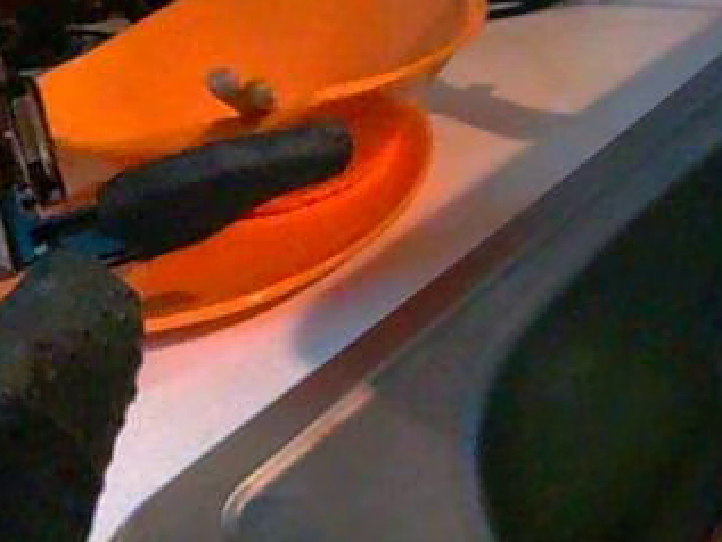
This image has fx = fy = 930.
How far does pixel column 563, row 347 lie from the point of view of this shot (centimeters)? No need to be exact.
30 centimeters.
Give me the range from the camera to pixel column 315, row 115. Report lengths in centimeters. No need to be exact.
31 centimeters.
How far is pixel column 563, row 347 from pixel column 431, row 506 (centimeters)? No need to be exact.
10 centimeters.
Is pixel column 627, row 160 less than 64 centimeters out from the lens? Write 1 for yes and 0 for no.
1
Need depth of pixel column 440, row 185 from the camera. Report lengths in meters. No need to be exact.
0.37 meters.
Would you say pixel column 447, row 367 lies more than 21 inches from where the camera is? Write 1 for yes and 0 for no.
0
